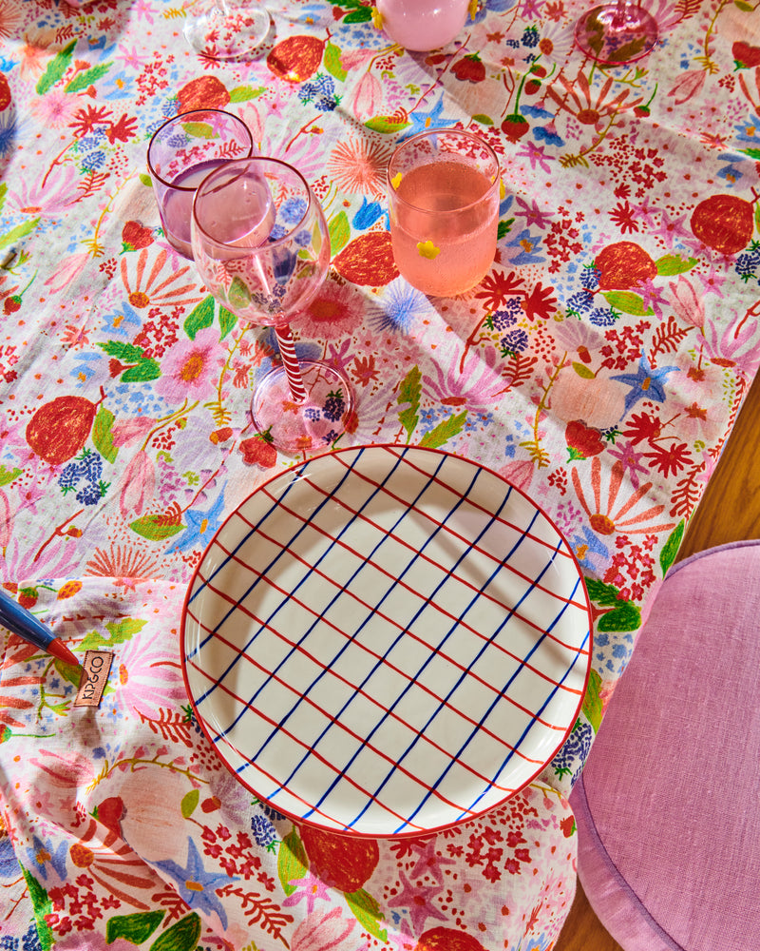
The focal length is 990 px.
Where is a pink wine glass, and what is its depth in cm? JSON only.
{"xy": [272, 287], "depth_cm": 58.1}
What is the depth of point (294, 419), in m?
0.696
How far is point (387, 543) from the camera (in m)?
0.635
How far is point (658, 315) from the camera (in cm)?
70.4
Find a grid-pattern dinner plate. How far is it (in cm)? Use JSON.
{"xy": [388, 639], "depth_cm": 61.1}
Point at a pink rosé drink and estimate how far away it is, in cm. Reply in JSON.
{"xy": [443, 210], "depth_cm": 67.8}
